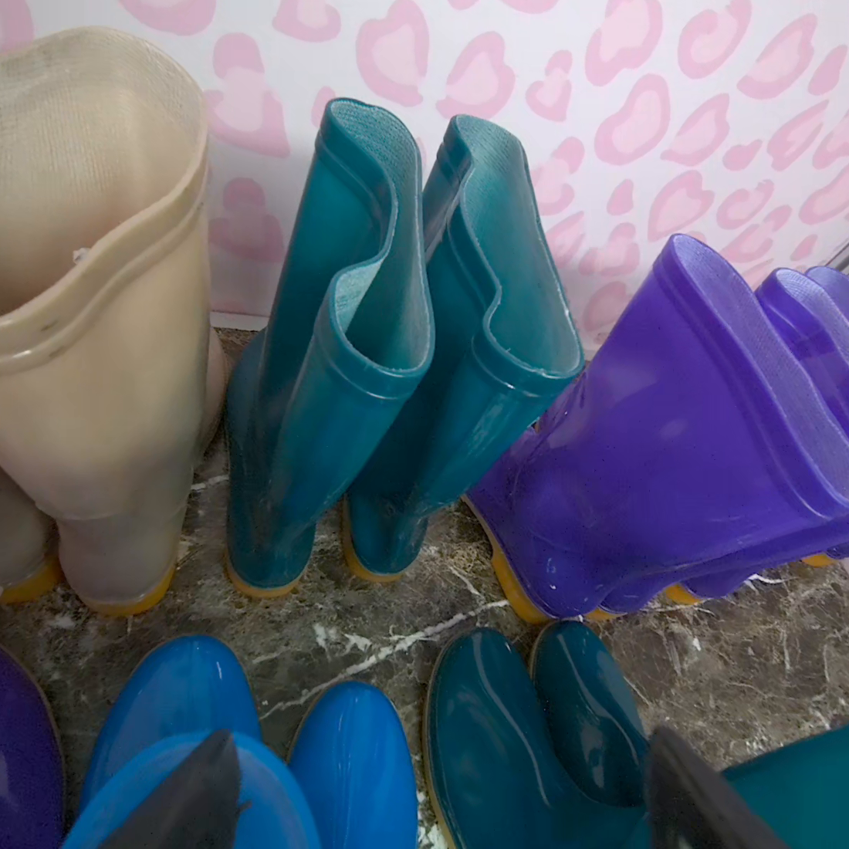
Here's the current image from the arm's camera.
In the eye-in-hand camera, the up/down gap between the gripper's aim and the dark teal rain boot @ (329,371) is 33 millimetres up.
Depth-wise, along the approach, the bright blue boot @ (350,754) lies in front of the fingers by 138 millimetres.
The along-axis distance from the fingertips to the purple boot @ (690,454) works out to 192 millimetres.
To bring the tool in line with the purple boot @ (690,454), nudge it right.
Ignoring sideways offset, the dark teal rain boot @ (329,371) is ahead of the fingertips along the approach axis by 110 millimetres.
The lateral correction needed for the bright blue boot @ (350,754) is to the left.
